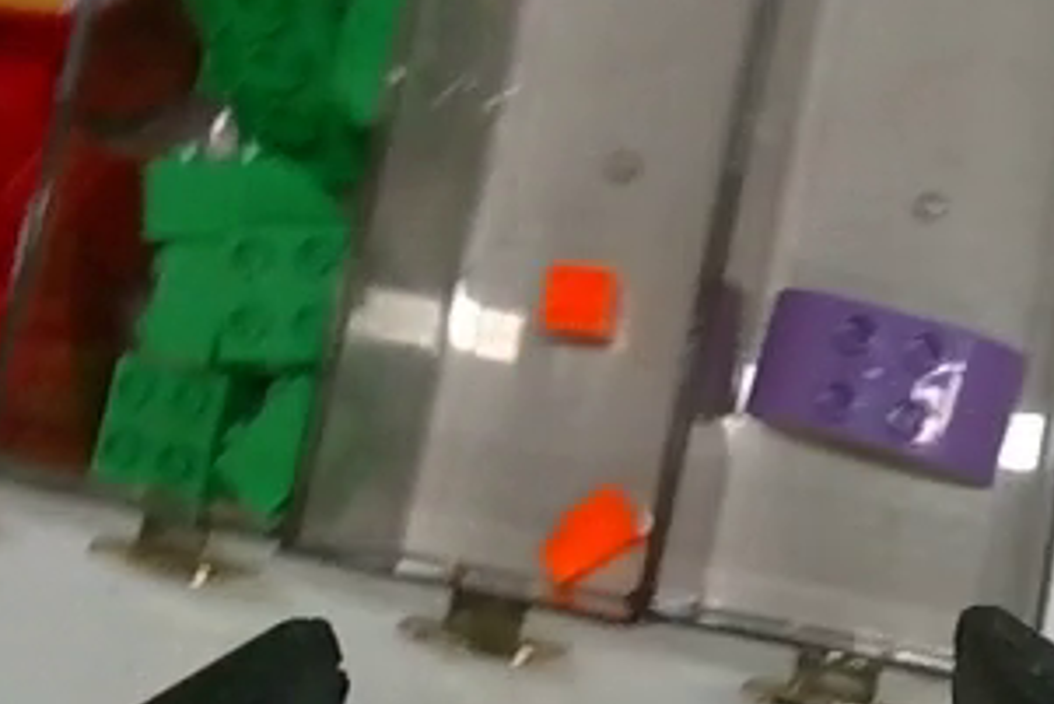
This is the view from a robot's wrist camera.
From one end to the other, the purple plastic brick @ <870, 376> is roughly 60 mm.
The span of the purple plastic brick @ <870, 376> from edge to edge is 33 mm.
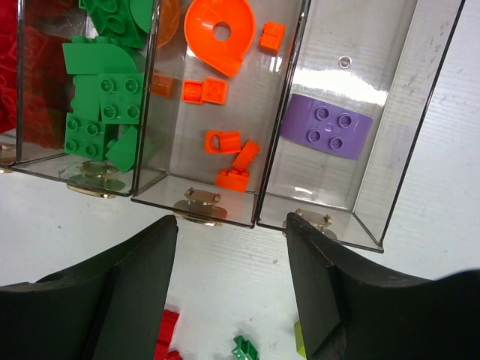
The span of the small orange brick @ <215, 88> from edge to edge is 17 mm.
